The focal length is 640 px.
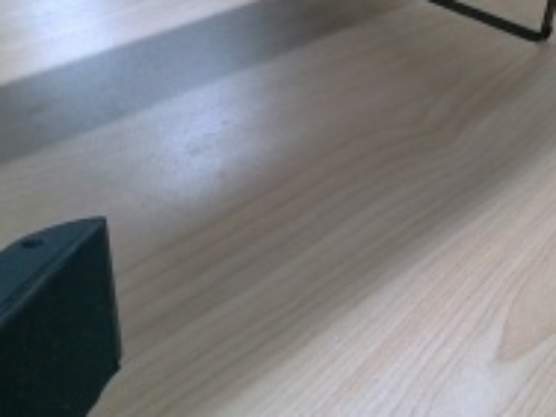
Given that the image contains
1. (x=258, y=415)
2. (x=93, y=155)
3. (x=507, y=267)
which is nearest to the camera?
(x=258, y=415)

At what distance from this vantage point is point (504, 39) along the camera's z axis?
424 mm

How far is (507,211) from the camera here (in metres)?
0.283

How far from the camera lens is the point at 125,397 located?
212mm

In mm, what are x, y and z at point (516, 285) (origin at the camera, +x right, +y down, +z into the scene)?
(95, 31, 247)

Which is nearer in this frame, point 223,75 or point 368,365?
point 368,365

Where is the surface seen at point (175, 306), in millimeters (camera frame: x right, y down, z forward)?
(-37, 36, 242)

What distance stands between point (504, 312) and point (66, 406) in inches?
7.50

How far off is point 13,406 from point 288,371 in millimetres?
153

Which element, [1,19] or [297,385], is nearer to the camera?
[297,385]

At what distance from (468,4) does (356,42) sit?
0.116 metres

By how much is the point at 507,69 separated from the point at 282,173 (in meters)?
0.178

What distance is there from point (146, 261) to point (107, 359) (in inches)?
6.58

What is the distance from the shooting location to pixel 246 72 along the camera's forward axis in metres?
0.383

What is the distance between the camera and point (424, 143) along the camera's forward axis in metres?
0.325

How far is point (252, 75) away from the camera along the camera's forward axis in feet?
1.249

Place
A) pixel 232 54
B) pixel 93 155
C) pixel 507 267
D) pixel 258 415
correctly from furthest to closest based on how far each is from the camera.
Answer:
pixel 232 54
pixel 93 155
pixel 507 267
pixel 258 415

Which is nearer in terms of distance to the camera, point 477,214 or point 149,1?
point 477,214

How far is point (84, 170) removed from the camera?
1.012ft

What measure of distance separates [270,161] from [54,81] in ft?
0.468

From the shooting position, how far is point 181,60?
1.289 ft

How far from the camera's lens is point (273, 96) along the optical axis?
0.361 metres

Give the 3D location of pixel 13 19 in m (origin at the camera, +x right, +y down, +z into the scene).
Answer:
(-0.171, -0.124, 0.435)
